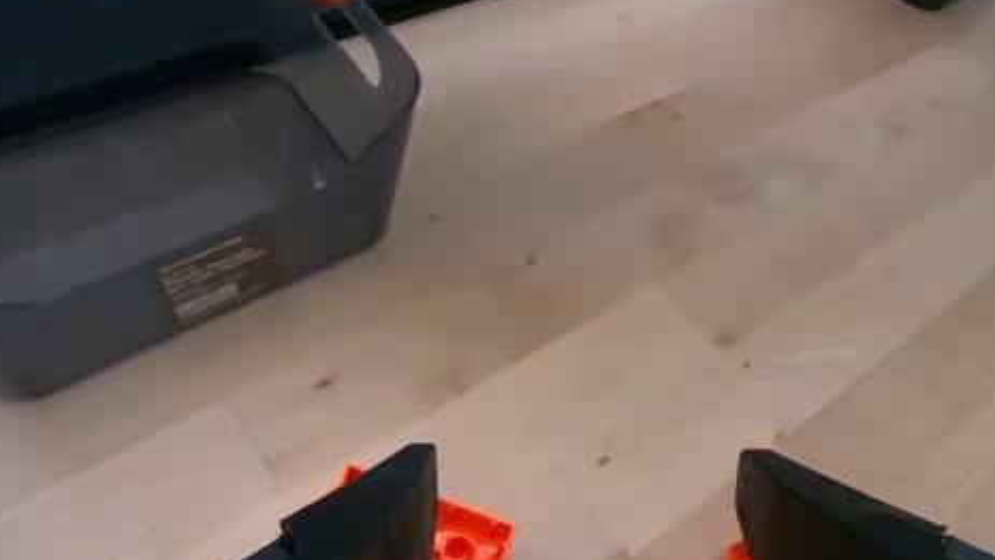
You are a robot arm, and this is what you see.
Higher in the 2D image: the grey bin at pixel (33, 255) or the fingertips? The grey bin at pixel (33, 255)
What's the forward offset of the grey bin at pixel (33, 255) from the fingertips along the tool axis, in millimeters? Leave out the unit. 189
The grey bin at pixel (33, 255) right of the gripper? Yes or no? No
